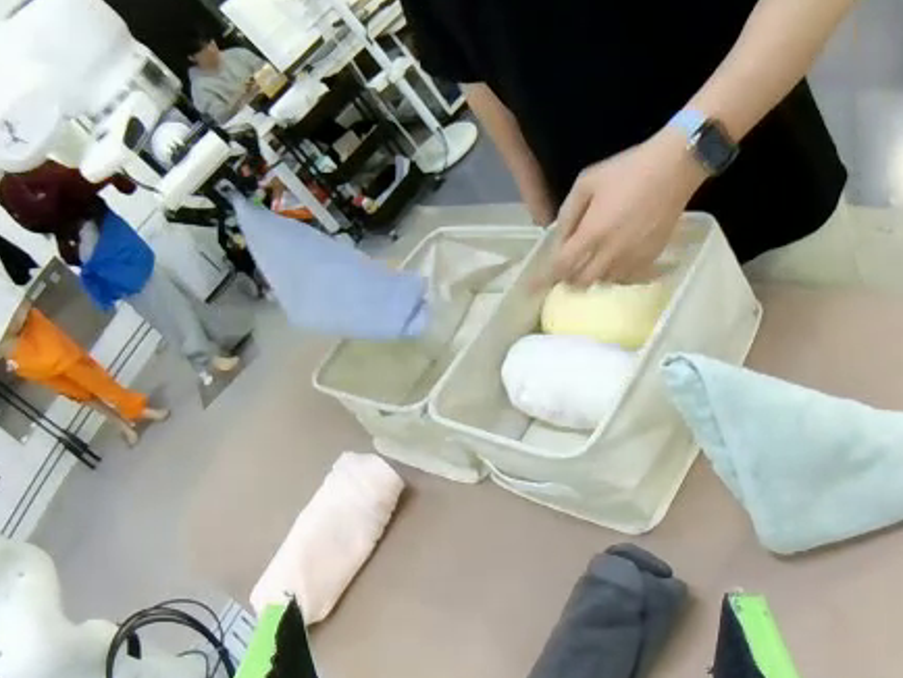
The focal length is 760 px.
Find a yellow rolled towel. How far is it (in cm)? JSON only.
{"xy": [606, 313], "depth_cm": 76.5}
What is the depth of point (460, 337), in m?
1.009
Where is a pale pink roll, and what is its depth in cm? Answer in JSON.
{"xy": [329, 533], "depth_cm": 82.5}
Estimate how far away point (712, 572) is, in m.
0.622
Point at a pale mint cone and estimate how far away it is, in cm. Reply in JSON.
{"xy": [812, 462], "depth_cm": 52.6}
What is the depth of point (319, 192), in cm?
330.8
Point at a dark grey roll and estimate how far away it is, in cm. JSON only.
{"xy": [587, 670], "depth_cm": 55.5}
